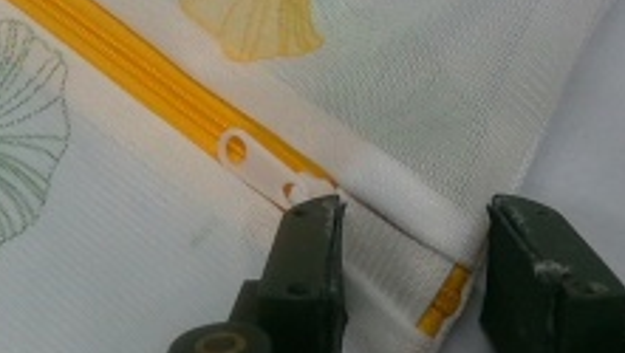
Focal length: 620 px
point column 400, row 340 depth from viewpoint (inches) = 3.6
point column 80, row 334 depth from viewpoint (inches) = 4.6
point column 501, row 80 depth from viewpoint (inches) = 4.0
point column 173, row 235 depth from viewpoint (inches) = 4.5
